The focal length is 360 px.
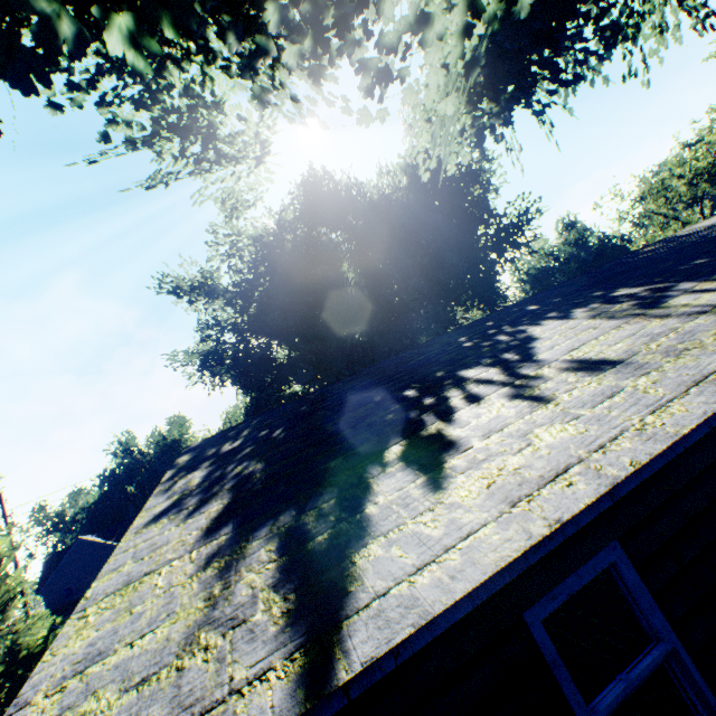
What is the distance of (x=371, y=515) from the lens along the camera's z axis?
2137 mm

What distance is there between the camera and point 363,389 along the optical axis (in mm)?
6090

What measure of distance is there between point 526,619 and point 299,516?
1812 mm

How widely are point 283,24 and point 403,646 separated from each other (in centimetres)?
462

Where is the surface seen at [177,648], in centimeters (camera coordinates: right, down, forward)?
(-84, 134, 166)

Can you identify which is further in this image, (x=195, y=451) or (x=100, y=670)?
(x=195, y=451)

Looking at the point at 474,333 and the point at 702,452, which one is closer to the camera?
the point at 702,452

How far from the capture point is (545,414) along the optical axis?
8.42 ft

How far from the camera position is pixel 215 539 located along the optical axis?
2.62m

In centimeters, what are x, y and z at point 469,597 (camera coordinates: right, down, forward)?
(45, 98, 146)

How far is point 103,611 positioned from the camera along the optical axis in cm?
223

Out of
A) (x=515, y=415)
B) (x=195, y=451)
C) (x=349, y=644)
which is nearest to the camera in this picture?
(x=349, y=644)

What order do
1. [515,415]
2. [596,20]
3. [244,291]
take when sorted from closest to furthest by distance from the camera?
[515,415] → [596,20] → [244,291]

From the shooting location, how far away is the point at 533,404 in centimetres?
282

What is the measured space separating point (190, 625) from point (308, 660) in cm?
81

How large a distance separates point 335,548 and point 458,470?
885 mm

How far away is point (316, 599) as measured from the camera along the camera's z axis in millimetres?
1627

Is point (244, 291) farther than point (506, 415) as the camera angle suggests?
Yes

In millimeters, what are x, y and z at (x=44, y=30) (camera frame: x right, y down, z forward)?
(-2948, -3074, 3363)

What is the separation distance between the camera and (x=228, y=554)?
2.33 metres

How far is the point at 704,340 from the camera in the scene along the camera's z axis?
109 inches

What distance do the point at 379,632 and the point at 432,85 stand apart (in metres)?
6.29

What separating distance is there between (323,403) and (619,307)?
4632 mm
